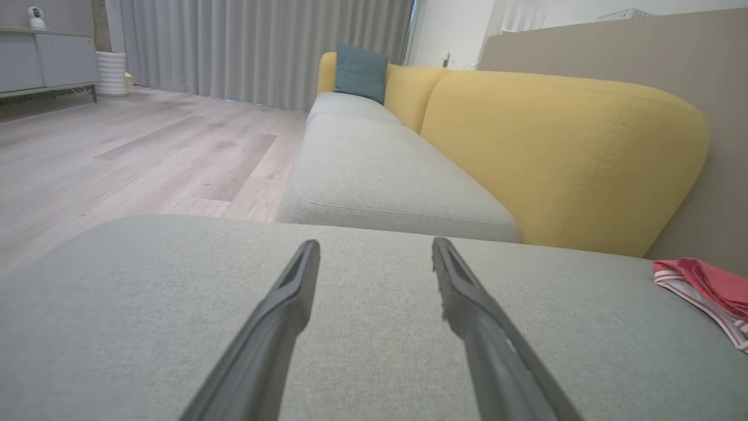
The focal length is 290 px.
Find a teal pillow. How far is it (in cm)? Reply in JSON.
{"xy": [362, 63], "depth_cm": 248.2}
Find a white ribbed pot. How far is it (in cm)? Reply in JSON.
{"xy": [110, 60], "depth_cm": 232.4}
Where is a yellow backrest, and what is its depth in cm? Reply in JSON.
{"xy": [582, 148], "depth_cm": 59.3}
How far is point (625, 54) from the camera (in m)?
0.808
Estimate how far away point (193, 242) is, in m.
0.338
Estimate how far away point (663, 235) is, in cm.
67.9
